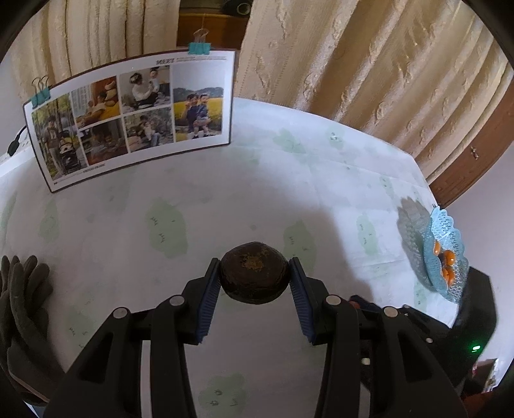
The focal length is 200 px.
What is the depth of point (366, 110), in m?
0.55
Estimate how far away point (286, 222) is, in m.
0.24
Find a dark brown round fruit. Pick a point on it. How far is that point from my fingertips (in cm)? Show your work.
Where the fingertips would meet: pixel (254, 264), depth ≈ 13.1 cm
Dark brown round fruit: pixel (254, 276), depth ≈ 10.3 cm
Ahead = object depth − fingertip depth = 10.3 − 13.1 = -2.8 cm
Right of the fingertips ≈ 0.0 cm
Down from the fingertips ≈ -0.1 cm
Total distance = √(ahead² + right² + down²) = √((-2.8)² + 0.0² + (-0.1)²) = 2.8 cm
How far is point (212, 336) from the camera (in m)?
0.16
